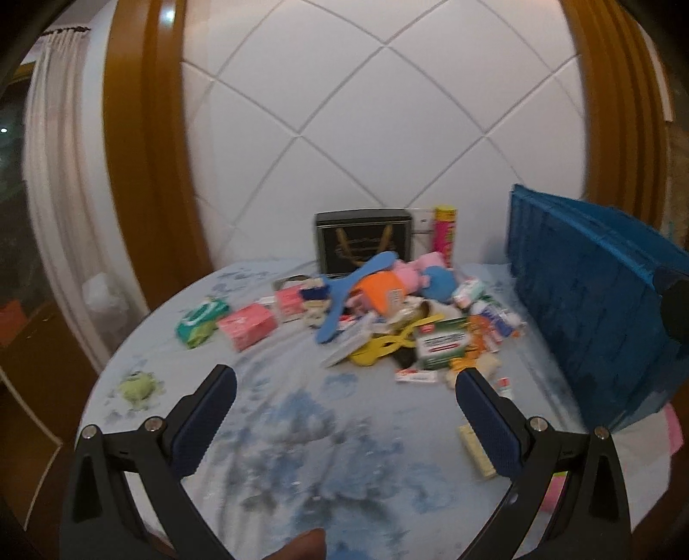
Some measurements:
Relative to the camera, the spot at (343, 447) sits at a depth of 0.38 m.
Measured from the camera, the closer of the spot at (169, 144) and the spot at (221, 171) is the spot at (169, 144).
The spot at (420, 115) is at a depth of 0.63 m.
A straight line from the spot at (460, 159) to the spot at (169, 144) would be 0.95 m long.
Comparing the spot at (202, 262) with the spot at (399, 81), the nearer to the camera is the spot at (399, 81).
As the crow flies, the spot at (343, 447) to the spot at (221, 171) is 0.91 m.
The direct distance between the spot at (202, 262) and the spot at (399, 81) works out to 0.92 m.
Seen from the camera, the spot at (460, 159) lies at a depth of 0.68 m.
